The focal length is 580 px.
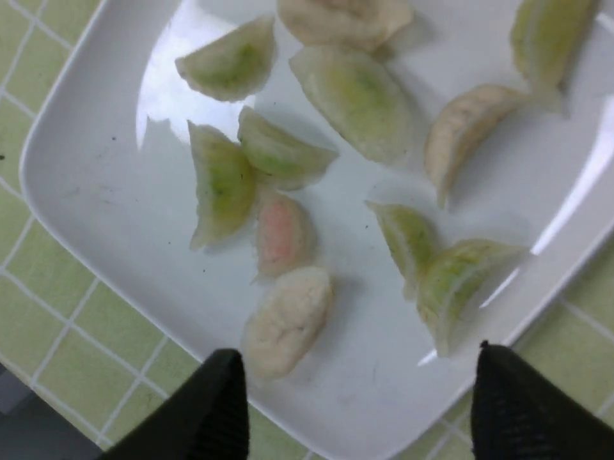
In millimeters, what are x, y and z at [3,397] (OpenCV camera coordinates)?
(-253, 141, 500)

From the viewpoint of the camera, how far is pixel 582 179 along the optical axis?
24.2 centimetres

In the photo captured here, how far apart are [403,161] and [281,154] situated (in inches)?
2.15

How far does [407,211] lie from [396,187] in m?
0.013

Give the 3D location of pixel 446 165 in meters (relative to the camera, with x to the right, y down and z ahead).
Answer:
(0.058, -0.027, 0.240)

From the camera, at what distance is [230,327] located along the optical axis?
0.949 ft

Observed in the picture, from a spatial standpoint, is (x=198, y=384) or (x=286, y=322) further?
(x=286, y=322)

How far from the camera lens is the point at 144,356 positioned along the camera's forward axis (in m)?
0.310

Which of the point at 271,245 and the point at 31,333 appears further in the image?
the point at 31,333

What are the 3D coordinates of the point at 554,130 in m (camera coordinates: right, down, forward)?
(0.106, -0.042, 0.244)

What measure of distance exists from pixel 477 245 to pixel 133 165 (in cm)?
16.9

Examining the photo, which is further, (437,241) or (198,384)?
(437,241)

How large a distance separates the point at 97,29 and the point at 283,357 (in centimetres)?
17.5

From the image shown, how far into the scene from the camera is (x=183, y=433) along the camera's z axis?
84 millimetres

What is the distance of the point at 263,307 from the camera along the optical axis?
28.5 cm

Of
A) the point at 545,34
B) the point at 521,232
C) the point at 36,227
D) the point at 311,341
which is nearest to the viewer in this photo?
the point at 545,34

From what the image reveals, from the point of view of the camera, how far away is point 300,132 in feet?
0.881

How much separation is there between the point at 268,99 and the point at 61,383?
0.191 meters

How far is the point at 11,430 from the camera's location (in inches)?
19.89

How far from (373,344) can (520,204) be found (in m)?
0.093

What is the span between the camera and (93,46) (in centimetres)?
27.6

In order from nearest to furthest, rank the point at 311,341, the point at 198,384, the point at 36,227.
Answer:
the point at 198,384, the point at 311,341, the point at 36,227

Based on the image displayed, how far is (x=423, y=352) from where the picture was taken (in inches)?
10.53
